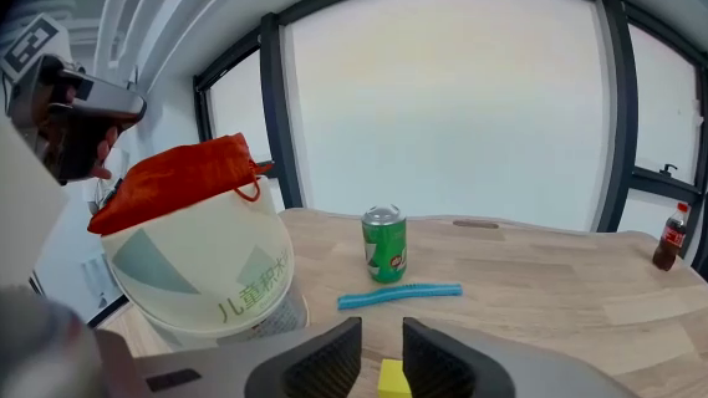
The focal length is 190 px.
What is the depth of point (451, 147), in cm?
72.8
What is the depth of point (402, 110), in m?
0.728
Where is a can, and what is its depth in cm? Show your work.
Location: (385, 244)
Endpoints: (363, 244), (406, 244)
Size in pixels = 406 − 363 = 43 px
Physical size ≈ 6.1 cm
Depth = focal length × physical size / size in pixels = 190 × 6.1 / 43 = 27.0 cm
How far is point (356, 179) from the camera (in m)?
0.937
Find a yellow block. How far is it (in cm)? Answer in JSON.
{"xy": [390, 381], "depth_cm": 13.5}
